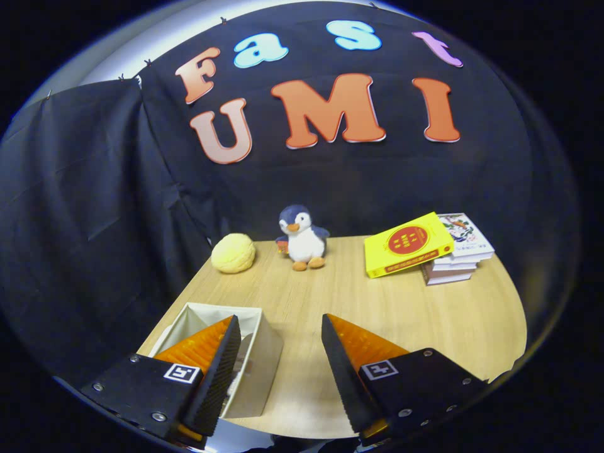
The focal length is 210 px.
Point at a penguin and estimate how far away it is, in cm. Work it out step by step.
Position in the image: (302, 238)
Edge pixels: (284, 236), (325, 240)
Apparent size = sqrt((325 - 284)^2 + (240 - 236)^2) = 41 px
Real size: about 13.2 cm
Depth = focal length * real size / apparent size = 210 * 13.2 / 41 = 67.6 cm
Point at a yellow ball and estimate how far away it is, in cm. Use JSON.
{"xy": [233, 253], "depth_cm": 67.3}
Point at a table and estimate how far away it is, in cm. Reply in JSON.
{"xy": [435, 314], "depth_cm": 35.0}
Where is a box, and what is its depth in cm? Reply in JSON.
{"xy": [253, 358], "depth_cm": 26.8}
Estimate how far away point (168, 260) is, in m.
1.021
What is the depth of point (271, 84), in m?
0.568
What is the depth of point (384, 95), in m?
0.462
